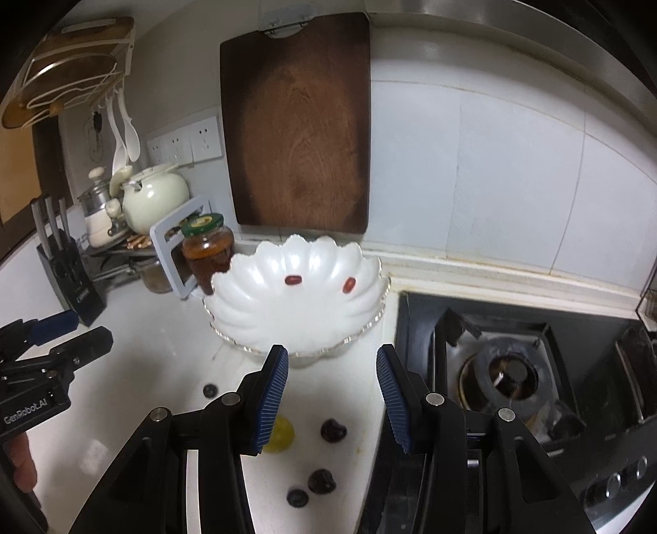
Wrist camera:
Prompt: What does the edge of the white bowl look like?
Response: The white bowl has a scalloped, wavy edge.

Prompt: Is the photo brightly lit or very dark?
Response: Brightly lit

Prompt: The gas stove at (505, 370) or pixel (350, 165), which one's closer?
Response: The gas stove at (505, 370).

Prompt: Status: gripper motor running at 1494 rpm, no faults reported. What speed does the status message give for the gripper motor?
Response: The gripper motor is running at 1494 rpm.

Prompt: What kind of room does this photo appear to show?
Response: It appears to show a kitchen with a white countertop.

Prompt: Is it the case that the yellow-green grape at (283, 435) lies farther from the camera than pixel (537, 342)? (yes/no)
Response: No.

